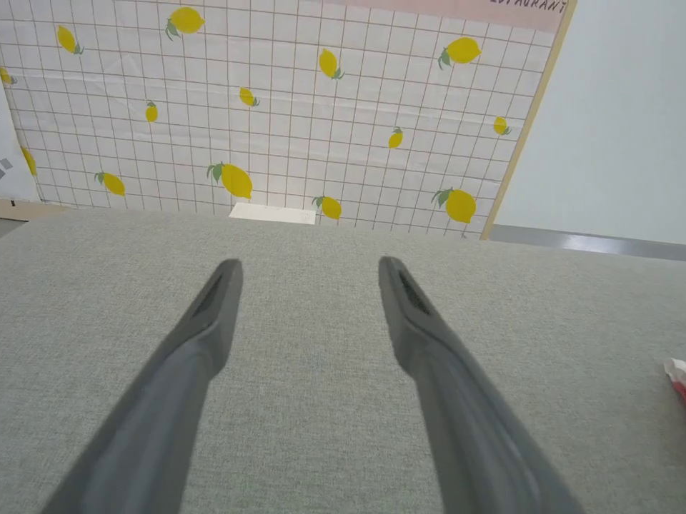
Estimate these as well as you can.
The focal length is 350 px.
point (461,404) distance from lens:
66 millimetres.
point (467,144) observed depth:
847 millimetres.
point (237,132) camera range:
796 millimetres.
